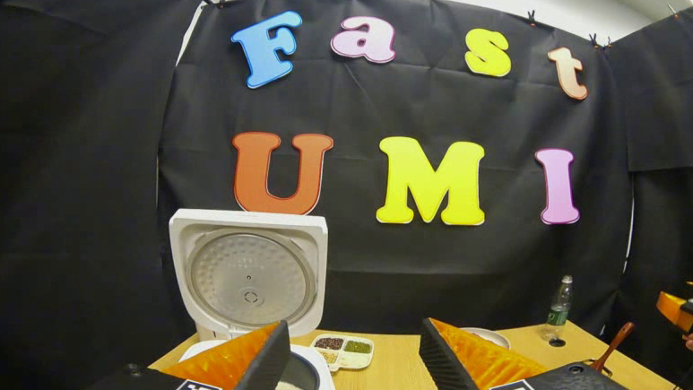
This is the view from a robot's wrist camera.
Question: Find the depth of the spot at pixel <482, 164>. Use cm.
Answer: 81.5cm from the camera.

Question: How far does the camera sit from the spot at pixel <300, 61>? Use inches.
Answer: Depth: 33.6in.

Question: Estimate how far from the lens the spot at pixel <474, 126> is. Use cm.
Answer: Depth: 82.2cm.

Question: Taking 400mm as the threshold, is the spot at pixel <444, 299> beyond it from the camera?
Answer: yes

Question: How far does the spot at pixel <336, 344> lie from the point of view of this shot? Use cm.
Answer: 63.7cm.

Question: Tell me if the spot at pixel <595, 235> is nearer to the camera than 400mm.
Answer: no

